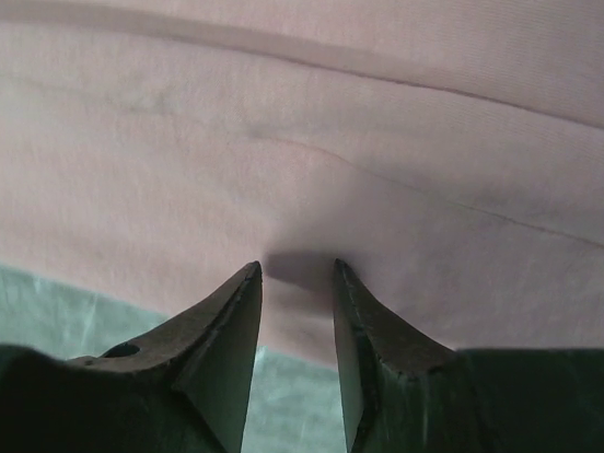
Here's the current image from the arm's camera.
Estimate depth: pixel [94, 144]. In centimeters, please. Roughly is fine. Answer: 15 cm.
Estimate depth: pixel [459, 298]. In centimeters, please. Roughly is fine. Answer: Depth: 14 cm.
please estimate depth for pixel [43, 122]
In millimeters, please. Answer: Depth: 155 mm.
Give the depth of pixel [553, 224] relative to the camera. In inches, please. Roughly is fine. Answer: Estimated at 5 in.
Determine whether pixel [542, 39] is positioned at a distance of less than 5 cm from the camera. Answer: Nope
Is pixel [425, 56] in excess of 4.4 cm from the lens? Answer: Yep
